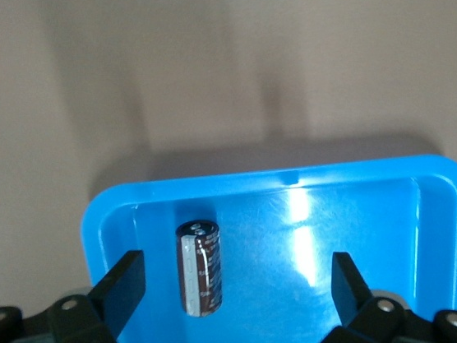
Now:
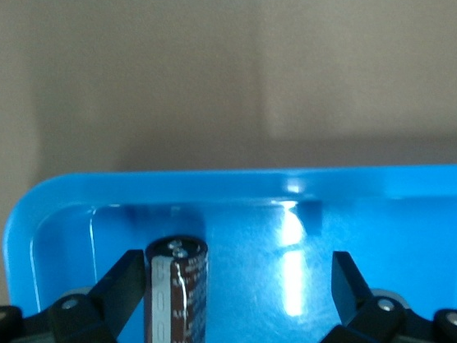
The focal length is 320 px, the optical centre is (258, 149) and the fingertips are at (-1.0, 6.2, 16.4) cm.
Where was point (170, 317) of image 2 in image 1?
[197, 276]
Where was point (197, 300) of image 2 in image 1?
[214, 263]
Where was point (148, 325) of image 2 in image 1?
[182, 282]
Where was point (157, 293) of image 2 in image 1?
[186, 260]
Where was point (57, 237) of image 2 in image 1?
[114, 227]
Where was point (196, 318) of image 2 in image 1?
[214, 275]
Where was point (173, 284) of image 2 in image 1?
[197, 253]
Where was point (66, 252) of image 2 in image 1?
[120, 237]
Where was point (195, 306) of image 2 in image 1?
[213, 267]
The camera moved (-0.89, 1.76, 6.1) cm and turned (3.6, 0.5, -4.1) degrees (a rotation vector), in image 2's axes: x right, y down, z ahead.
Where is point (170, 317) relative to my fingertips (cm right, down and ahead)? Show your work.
Match in image 1: (197, 276)
Lens distortion: small
Without the rotation = (197, 276) rotated by (-3.6, -0.5, 4.1) degrees = (182, 295)
Shift in y = 295 - 317 = -22 px
Pixels from centre = 295 - 149 = 146 px
Depth = (focal length × move down - pixels from centre × move ahead) / shift = (320 × 1.76 - 146 × 6.1) / (-22) = (563.2 - 890.6) / (-22) = -327.4 / (-22) = 14.9 cm
Right of the camera = (x - centre x) × depth / focal length = (170 - 258) × 14.9 / 320 = -4.1 cm
Down from the camera = (y - centre y) × depth / focal length = (317 - 149) × 14.9 / 320 = 7.8 cm
From the fingertips = (right, down, depth) - fingertips = (-4.1, 7.8, 14.9) - (-1.0, 6.2, 16.4) = (-3.1, 1.6, -1.5) cm
Is that point where the fingertips would close? maybe
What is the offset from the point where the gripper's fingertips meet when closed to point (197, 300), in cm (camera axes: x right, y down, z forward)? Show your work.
Match in image 1: (214, 263)
Lens distortion: small
Without the rotation = (214, 263) rotated by (-3.6, -0.5, 4.1) degrees = (201, 283)
Shift in y = 283 - 300 = -17 px
Pixels from centre = 283 - 149 = 134 px
Depth = (focal length × move down - pixels from centre × move ahead) / shift = (320 × 1.76 - 134 × 6.1) / (-17) = (563.2 - 817.4) / (-17) = -254.2 / (-17) = 15.0 cm
Right of the camera = (x - centre x) × depth / focal length = (197 - 258) × 15.0 / 320 = -2.9 cm
Down from the camera = (y - centre y) × depth / focal length = (300 - 149) × 15.0 / 320 = 7.1 cm
From the fingertips = (right, down, depth) - fingertips = (-2.9, 7.1, 15.0) - (-1.0, 6.2, 16.4) = (-1.9, 0.9, -1.4) cm
Is that point where the fingertips would close? yes
